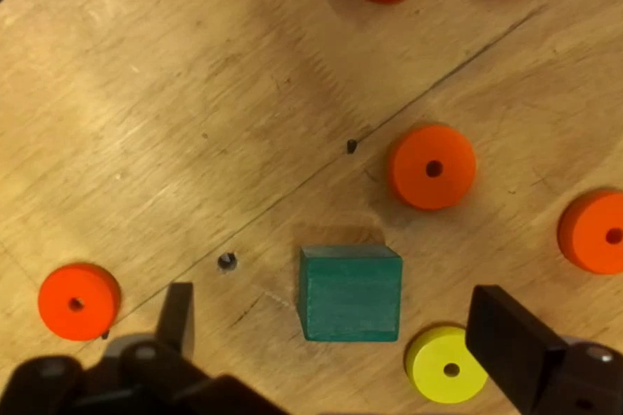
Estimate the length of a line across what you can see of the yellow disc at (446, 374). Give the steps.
True span ≈ 3.8 cm
Edges: (425, 331), (461, 402)
Span in the image = √((461 − 425)² + (402 − 331)²) = 80 px
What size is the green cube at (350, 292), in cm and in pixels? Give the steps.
True span ≈ 4.2 cm
Edges: (299, 292), (400, 292)
Span in the image = 400 − 299 = 101 px
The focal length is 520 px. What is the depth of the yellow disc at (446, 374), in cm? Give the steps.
Depth = focal length × true span / span in the image = 520 × 3.8 / 80 = 24.7 cm
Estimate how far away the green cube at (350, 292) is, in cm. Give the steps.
Depth = focal length × true span / span in the image = 520 × 4.2 / 101 = 21.6 cm
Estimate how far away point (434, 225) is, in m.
0.238
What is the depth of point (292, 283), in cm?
24.5
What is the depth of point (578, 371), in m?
0.104
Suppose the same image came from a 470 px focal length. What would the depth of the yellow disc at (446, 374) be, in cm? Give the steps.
Depth = focal length × true span / span in the image = 470 × 3.8 / 80 = 22.3 cm
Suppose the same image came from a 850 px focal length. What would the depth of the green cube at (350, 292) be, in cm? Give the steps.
Depth = focal length × true span / span in the image = 850 × 4.2 / 101 = 35.3 cm
